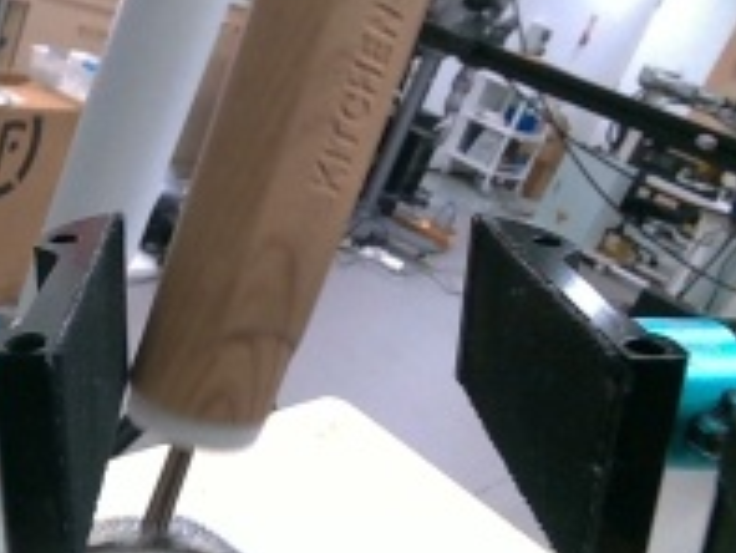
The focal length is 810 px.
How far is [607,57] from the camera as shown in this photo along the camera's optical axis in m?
5.140

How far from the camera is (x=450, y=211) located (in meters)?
4.710

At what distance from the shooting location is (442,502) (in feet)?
2.397

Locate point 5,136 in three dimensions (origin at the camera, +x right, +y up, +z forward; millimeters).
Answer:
(-798, 310, 1674)

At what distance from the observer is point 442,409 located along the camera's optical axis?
2533mm

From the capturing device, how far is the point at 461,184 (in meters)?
5.414

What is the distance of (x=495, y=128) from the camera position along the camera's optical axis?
5.374 meters

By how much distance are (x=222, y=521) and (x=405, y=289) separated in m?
2.813

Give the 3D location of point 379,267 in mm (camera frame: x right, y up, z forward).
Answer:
(31, 42, 3491)

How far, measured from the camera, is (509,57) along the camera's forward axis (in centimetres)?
127.0

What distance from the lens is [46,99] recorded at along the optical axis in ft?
6.073

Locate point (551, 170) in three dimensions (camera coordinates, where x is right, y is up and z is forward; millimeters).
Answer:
(1113, 675, 5352)

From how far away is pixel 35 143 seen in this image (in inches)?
69.49
